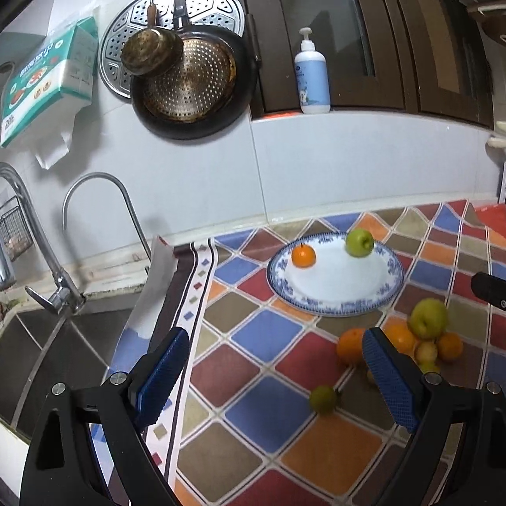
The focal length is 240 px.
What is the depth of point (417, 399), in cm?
5.7
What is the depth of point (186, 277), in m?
0.43
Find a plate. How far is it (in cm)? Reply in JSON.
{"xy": [341, 285], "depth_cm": 34.6}
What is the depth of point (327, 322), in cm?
29.3
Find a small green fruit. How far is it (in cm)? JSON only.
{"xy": [324, 397], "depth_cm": 18.8}
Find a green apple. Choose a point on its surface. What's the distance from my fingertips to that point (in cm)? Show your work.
Where the fingertips would meet: pixel (275, 326), depth ~ 13.1 cm
Green apple: pixel (359, 241), depth ~ 37.8 cm
Ahead = object depth - fingertip depth = 37.8 - 13.1 = 24.7 cm
Right of the fingertips ~ 13.9 cm
Down from the fingertips ~ -7.3 cm
Distance = sqrt(ahead**2 + right**2 + down**2) = sqrt(24.7**2 + 13.9**2 + (-7.3)**2) = 29.3 cm
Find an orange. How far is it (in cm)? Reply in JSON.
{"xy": [350, 341], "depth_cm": 22.6}
